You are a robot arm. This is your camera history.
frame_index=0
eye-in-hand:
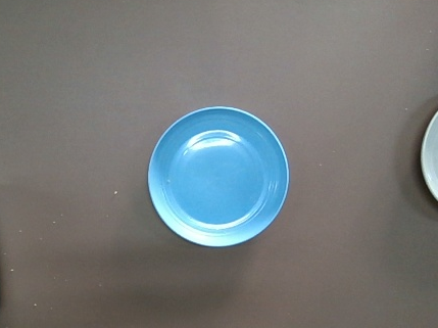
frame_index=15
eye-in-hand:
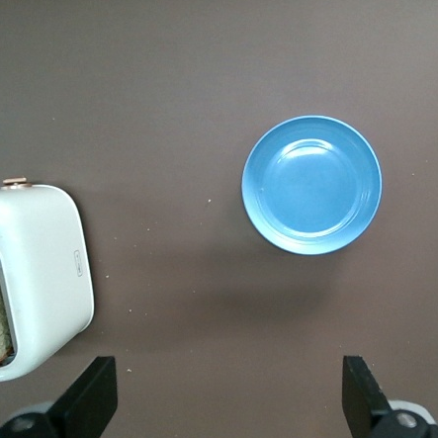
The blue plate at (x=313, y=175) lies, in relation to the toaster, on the right side of it in the image.
